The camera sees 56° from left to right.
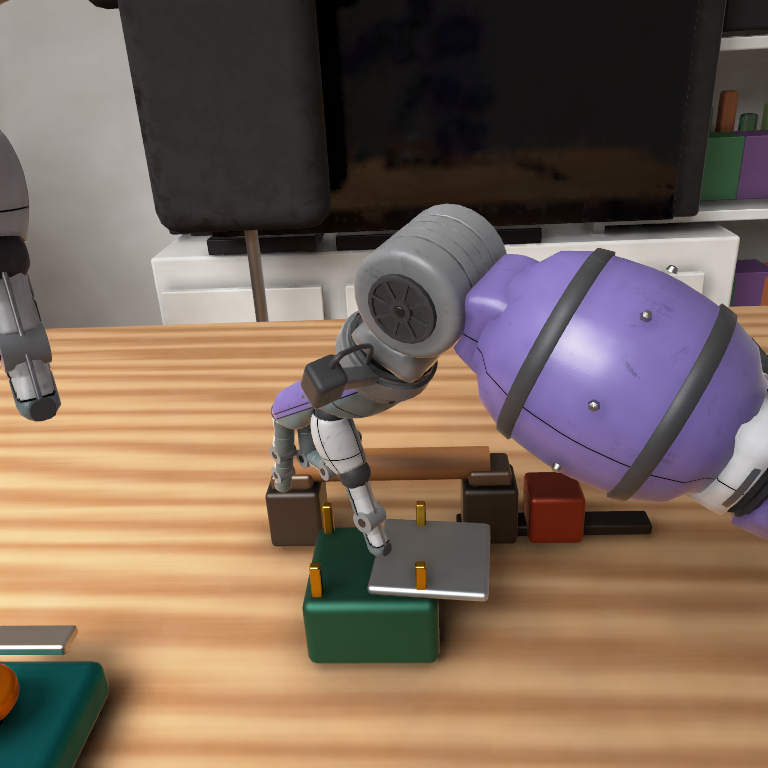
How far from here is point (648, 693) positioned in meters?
0.51

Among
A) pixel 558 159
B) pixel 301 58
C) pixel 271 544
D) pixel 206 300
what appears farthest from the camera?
pixel 206 300

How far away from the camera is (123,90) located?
92.40 inches

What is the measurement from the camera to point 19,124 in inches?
94.75

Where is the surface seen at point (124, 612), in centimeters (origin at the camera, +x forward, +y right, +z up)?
(61.0, -22.0, -19.3)

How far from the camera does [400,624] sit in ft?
1.71

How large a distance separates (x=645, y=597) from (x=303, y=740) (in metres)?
0.30

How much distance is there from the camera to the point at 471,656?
54.7 centimetres

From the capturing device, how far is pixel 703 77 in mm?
1597

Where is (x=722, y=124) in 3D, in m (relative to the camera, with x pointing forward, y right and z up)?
(1.920, 0.901, 0.691)

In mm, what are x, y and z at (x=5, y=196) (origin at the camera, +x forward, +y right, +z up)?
(265, -139, 69)

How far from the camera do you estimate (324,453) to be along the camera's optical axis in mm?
485

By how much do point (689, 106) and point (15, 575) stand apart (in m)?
1.62

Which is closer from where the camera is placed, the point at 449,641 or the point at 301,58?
the point at 449,641

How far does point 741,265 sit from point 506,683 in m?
1.84

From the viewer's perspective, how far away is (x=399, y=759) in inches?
18.53

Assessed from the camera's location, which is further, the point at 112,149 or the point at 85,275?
the point at 85,275

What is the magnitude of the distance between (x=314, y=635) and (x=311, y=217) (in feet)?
3.67

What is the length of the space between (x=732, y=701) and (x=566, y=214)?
139.0 centimetres

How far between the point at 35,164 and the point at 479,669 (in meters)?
2.49

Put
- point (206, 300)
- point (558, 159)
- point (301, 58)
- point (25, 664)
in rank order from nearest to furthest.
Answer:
point (25, 664) → point (301, 58) → point (558, 159) → point (206, 300)

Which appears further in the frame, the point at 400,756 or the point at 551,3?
the point at 551,3

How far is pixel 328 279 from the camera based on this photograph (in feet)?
6.16
